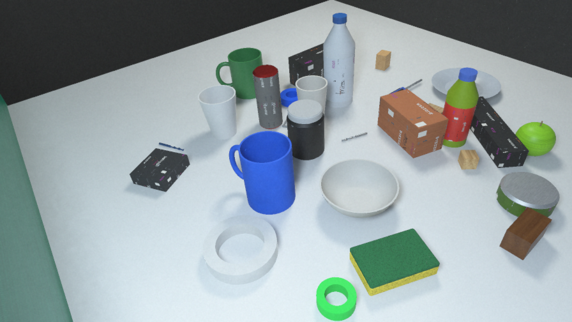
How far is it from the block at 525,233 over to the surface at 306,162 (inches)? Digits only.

15.0

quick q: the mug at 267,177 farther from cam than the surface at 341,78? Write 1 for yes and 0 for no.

0

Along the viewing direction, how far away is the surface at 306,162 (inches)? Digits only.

30.1

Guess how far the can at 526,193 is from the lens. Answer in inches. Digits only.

24.2

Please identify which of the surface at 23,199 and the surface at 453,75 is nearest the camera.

surface at 23,199

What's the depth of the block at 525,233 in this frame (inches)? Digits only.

21.7

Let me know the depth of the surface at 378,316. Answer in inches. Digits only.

20.2

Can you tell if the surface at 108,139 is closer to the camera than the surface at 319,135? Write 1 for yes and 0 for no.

0

